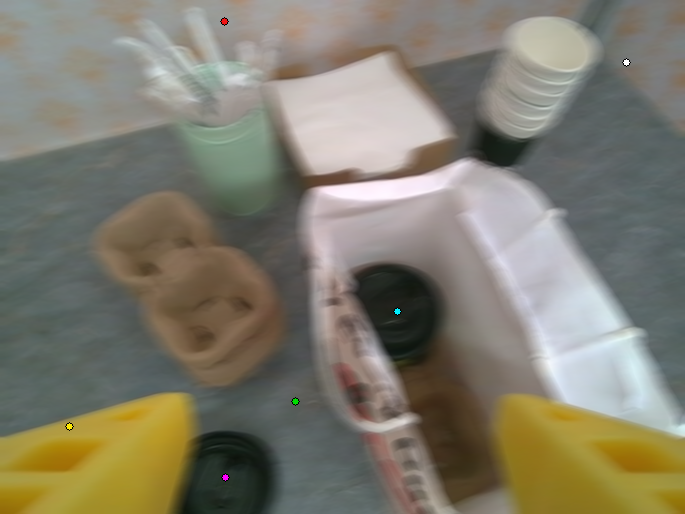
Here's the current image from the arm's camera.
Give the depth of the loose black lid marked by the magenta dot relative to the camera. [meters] approximately 0.376m
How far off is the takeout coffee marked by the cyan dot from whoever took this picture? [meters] approximately 0.358m
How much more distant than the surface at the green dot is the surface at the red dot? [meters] approximately 0.119m
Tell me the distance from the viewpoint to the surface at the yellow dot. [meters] approximately 0.073m
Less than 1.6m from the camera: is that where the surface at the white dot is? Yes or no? yes
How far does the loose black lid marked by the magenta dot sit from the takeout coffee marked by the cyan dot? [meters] approximately 0.216m
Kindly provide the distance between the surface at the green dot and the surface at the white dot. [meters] approximately 0.814m
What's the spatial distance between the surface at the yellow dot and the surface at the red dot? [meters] approximately 0.614m
